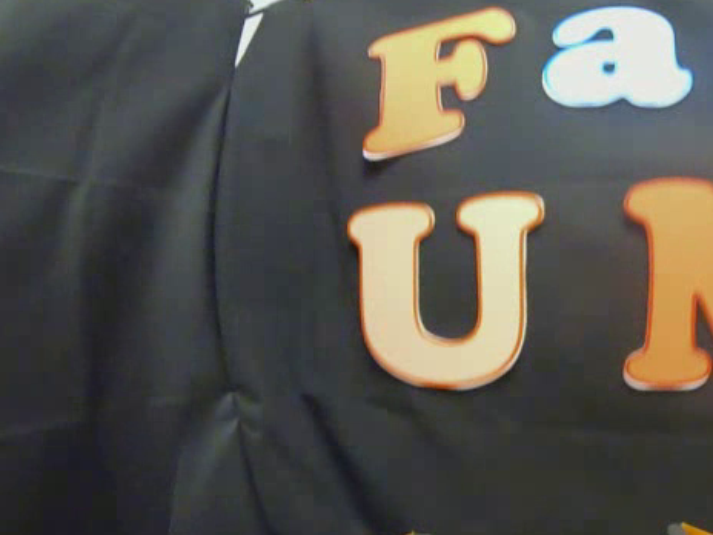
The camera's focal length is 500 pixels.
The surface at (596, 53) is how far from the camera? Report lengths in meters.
about 0.628 meters

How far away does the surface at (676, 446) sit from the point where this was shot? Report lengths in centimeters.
about 47.7 centimeters

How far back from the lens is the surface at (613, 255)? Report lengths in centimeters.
about 55.2 centimeters

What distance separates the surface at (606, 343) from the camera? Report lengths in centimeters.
about 54.3 centimeters

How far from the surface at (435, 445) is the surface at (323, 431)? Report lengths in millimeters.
about 208 millimeters

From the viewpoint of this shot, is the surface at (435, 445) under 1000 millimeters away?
yes

